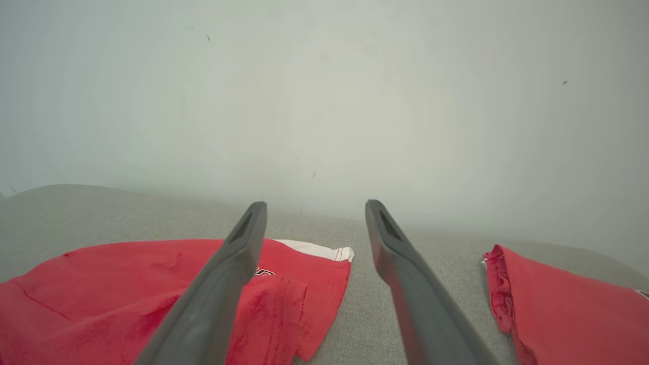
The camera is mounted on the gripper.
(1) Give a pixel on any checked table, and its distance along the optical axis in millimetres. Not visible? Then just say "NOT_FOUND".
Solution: NOT_FOUND
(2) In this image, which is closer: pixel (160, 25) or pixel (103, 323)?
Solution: It's pixel (103, 323).
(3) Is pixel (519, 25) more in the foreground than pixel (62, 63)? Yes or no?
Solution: Yes.
